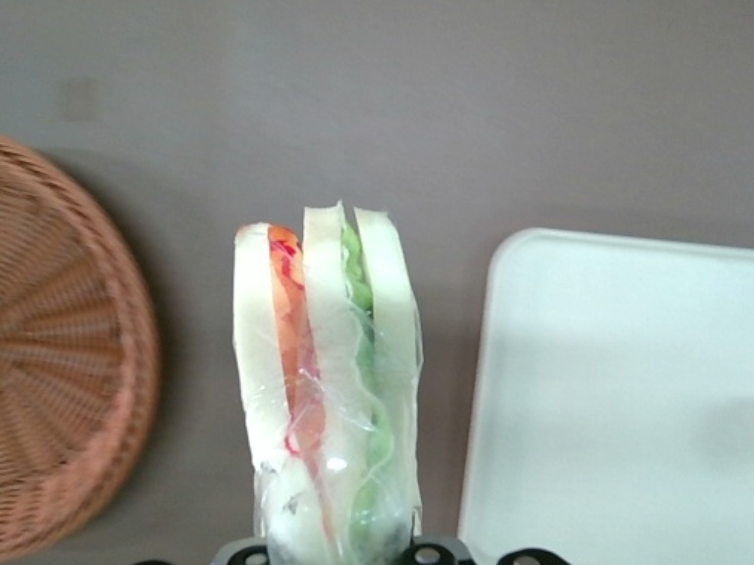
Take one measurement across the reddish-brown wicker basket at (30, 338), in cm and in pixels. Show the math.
Physical size ~ 25.6 cm
Edge pixels: (31, 152), (31, 550)
Size in pixels = 550 - 152 = 398 px
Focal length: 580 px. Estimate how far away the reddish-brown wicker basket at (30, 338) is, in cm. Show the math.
Distance from the camera = focal length * physical size / size in pixels = 580 * 25.6 / 398 = 37.3 cm
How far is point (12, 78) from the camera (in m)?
0.39
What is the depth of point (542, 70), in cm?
39.1
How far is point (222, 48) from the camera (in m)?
0.39
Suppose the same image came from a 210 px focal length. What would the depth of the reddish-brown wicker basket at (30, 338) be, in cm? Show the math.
Distance from the camera = focal length * physical size / size in pixels = 210 * 25.6 / 398 = 13.5 cm
